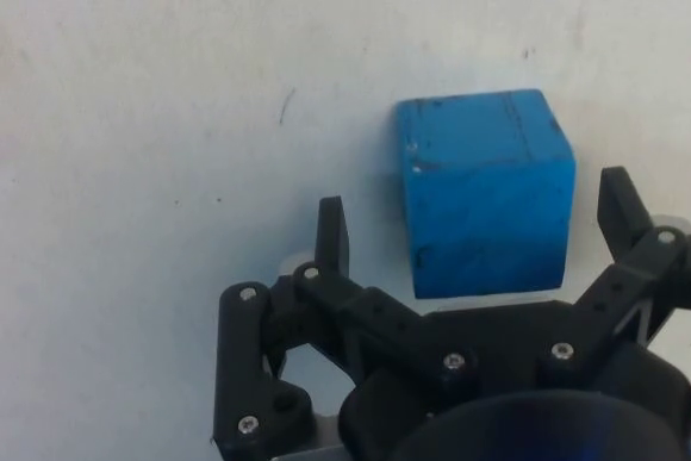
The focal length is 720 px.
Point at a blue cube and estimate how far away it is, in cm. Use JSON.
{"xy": [489, 160], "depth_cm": 20.8}
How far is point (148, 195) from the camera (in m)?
0.264
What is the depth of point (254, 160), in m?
0.257
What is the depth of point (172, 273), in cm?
28.7
